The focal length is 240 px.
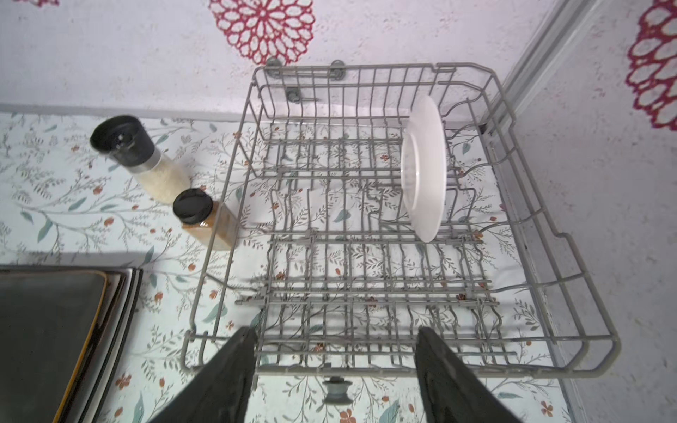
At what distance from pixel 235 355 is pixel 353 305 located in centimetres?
27.5

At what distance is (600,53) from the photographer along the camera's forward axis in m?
0.320

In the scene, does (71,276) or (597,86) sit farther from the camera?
(597,86)

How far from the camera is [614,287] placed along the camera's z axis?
0.293 meters

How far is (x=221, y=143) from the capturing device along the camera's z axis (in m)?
0.473

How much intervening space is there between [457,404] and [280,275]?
12.28 inches

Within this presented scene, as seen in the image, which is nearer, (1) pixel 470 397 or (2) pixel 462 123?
(1) pixel 470 397

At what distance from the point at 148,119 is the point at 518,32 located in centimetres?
71.7

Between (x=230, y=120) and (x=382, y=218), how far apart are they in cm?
37.8

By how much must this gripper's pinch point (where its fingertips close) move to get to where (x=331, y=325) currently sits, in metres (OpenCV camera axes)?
(-0.005, 0.102, 0.226)

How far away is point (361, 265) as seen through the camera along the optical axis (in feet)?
1.170

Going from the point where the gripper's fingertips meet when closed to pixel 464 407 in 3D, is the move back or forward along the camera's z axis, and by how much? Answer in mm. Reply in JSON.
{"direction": "back", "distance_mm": 33}

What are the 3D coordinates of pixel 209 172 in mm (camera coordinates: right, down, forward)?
(-233, -58, 440)

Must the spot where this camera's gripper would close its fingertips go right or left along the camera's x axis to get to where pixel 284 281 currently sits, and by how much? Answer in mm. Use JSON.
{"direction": "left", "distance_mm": 71}

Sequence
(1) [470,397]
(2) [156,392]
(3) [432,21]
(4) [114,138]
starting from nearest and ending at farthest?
(1) [470,397] → (2) [156,392] → (4) [114,138] → (3) [432,21]

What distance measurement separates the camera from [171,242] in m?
0.376

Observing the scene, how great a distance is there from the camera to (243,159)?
0.453m

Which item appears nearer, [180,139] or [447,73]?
[447,73]

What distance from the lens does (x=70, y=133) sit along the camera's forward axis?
487 mm

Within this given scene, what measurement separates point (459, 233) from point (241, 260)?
0.341m

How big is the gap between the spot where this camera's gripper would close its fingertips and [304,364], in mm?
246

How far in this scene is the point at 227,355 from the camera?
75mm

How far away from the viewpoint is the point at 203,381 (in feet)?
0.215

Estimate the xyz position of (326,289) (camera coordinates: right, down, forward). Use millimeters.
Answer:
(-13, 112, 338)

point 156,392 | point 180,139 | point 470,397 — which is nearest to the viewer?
point 470,397

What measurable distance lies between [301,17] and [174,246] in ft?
1.321

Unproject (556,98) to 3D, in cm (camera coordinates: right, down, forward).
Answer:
(35.8, -16.2, 38.3)
